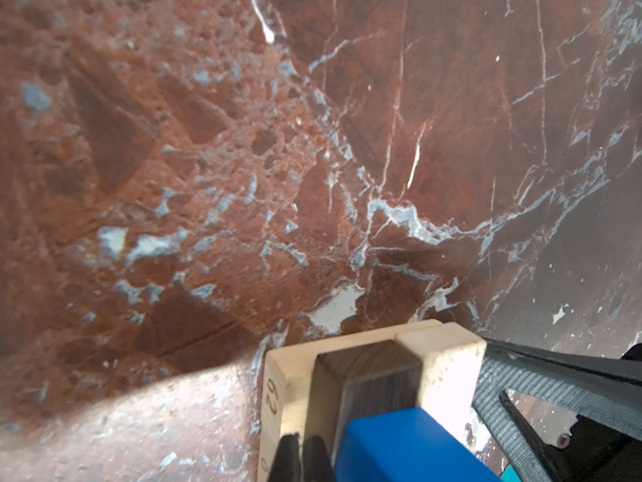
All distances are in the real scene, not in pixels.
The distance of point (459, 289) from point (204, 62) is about 127 mm.
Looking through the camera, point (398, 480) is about 84 mm away.
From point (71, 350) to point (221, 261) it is 40 mm.
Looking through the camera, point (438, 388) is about 116 mm away.
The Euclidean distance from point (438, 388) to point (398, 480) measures 38 mm.
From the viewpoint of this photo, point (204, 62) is 85 mm away.
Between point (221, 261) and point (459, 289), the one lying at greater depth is point (459, 289).
